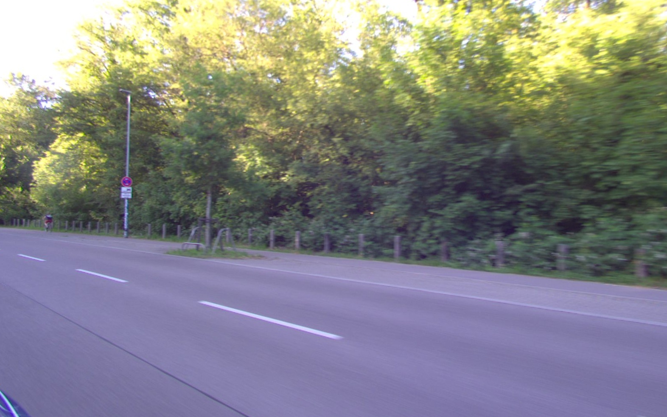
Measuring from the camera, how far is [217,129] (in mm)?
13562

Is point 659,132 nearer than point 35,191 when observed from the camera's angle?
Yes

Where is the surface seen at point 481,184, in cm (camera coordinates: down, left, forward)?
(-66, -412, 1160)

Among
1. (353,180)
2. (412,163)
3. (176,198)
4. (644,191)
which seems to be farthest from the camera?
(176,198)

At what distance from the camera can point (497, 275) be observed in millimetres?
10109

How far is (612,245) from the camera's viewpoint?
30.3 feet

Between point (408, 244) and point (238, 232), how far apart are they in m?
9.75

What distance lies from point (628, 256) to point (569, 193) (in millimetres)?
2275

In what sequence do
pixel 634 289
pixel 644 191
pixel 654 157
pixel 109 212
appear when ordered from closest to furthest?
pixel 634 289 → pixel 654 157 → pixel 644 191 → pixel 109 212

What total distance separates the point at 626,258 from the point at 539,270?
1887 mm

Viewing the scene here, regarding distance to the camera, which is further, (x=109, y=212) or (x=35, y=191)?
(x=35, y=191)

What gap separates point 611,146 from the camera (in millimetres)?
12270

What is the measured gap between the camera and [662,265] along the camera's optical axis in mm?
8605

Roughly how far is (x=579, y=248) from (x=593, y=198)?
1370mm

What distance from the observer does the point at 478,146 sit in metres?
11.6

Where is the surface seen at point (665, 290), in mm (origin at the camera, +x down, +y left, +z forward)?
(1563, -6530, 8109)

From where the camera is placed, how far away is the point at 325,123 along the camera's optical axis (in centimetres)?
1721

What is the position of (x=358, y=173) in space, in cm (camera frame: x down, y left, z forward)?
(-158, -118, 1963)

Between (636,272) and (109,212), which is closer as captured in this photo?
(636,272)

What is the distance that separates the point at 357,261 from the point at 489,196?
14.9ft

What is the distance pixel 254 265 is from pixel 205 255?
9.34ft

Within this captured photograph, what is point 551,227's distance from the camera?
11.3 meters

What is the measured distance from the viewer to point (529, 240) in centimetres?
1074
